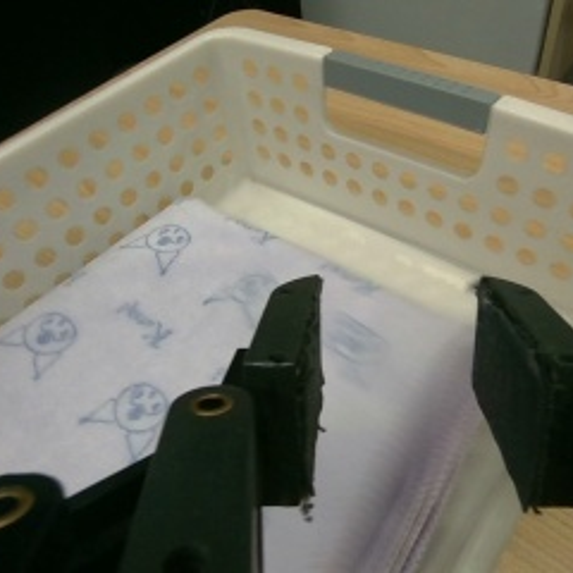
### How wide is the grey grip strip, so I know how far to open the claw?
16 mm

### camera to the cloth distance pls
192 mm

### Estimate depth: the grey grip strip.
202 mm

